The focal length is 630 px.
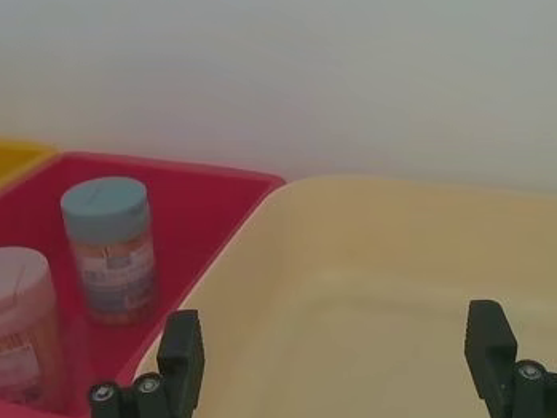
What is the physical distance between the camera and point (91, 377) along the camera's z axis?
1.171 feet

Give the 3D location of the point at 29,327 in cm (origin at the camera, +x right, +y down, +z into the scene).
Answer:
(-11.6, 5.6, 29.8)

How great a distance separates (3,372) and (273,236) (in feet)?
0.541

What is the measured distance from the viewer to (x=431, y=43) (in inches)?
14.77

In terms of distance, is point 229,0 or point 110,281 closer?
point 110,281

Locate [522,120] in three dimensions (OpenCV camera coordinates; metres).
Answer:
(0.148, -0.054, 0.373)

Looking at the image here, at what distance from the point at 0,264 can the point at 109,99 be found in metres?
0.206

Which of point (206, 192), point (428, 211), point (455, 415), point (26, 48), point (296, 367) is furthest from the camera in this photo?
point (26, 48)

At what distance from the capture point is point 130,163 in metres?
0.453

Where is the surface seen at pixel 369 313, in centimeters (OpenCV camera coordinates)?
(5.8, 6.6, 39.7)

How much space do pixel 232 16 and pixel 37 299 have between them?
0.734 feet

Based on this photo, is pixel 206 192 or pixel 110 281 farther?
pixel 206 192

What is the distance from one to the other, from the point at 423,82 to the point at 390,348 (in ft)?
0.541

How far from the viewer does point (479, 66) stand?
0.370m

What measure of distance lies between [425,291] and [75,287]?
233 millimetres

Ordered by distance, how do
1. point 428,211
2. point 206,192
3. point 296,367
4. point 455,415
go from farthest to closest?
1. point 206,192
2. point 428,211
3. point 296,367
4. point 455,415

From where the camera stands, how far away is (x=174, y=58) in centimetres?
44.8

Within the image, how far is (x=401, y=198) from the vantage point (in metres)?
0.392

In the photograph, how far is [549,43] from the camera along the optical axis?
34.8 centimetres

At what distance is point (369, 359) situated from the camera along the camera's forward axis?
36.0cm

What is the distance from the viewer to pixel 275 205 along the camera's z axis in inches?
15.28

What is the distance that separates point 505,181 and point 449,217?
0.046 meters

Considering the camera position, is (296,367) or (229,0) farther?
(229,0)
